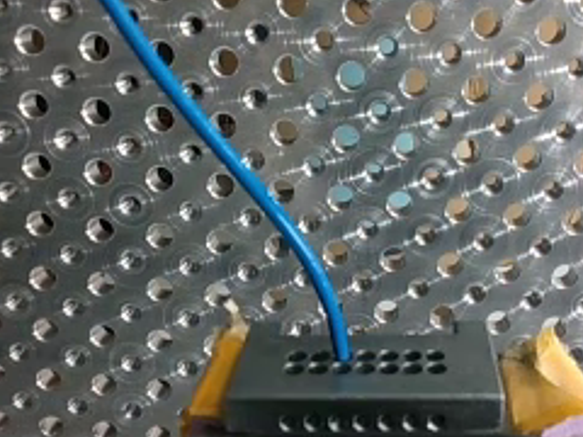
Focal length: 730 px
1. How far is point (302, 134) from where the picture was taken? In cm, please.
24.1 centimeters
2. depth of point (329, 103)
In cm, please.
23.7 centimeters
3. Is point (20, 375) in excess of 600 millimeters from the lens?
nope
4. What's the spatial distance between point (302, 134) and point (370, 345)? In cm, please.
14.2 centimeters
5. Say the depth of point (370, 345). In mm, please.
106 millimeters
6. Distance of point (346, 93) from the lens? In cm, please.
23.5 centimeters
